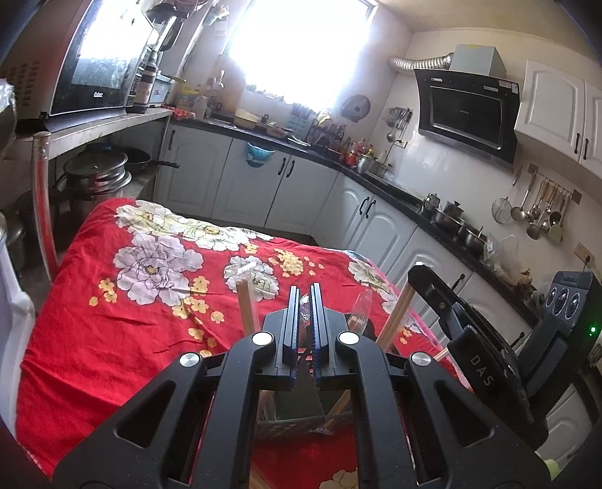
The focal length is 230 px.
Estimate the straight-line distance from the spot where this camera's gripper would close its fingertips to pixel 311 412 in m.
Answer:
0.11

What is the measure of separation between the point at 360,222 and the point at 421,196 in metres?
0.62

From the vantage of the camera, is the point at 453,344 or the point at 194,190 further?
the point at 194,190

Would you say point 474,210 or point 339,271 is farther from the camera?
point 474,210

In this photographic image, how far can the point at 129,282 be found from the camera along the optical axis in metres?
0.29

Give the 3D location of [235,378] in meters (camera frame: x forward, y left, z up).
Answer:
(0.060, 0.020, -0.042)

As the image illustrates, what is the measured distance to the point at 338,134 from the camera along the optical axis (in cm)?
197.1

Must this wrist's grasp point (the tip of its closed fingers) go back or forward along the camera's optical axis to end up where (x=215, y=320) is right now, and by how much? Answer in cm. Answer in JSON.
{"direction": "forward", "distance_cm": 18.1}

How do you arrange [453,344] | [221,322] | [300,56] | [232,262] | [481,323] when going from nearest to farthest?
[453,344], [481,323], [221,322], [232,262], [300,56]

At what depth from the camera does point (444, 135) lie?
4.409 feet

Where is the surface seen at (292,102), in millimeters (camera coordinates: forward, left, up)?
(1782, 66, 1204)

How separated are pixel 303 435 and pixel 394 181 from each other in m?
1.96

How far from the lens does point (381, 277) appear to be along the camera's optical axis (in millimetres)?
660

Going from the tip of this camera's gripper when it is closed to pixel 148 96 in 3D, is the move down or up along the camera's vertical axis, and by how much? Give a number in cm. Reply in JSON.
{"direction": "up", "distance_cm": 54.2}

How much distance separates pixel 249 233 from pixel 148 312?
0.33 m

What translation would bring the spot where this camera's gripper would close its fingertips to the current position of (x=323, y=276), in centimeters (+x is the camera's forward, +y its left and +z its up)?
(39.3, -5.3, -4.8)

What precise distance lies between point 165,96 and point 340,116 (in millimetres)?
1554

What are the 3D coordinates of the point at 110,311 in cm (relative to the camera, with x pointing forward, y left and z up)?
(22.9, 26.4, -9.9)

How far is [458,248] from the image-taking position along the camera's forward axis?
842 mm

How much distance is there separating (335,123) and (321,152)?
374mm

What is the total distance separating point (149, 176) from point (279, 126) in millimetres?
1221

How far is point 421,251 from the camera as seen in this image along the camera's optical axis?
1.03 metres

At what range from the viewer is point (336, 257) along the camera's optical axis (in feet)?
2.00

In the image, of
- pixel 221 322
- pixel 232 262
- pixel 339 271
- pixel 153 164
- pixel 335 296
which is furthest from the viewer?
pixel 153 164

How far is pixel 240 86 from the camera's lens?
5.015 feet

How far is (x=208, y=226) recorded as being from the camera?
0.50m

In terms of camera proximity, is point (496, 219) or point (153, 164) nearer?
point (153, 164)
